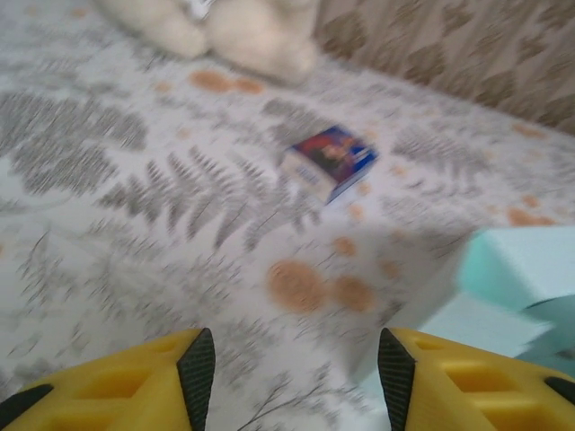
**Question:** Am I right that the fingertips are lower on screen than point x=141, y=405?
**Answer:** no

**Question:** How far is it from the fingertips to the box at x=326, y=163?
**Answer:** ~20.2 cm

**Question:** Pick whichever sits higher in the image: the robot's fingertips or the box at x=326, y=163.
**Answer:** the box at x=326, y=163

